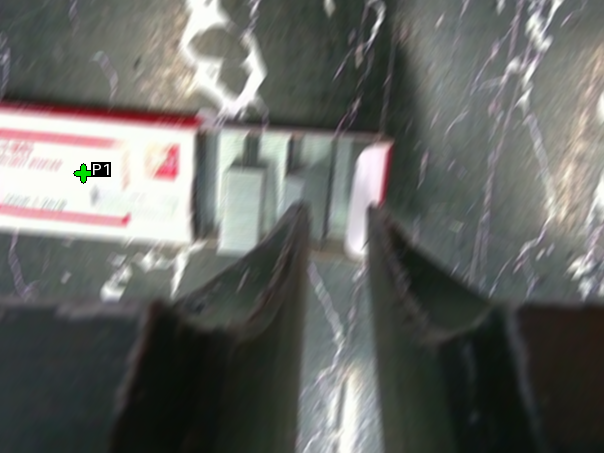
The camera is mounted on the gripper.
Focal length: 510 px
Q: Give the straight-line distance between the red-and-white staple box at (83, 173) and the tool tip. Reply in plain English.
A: 80 mm in a straight line.
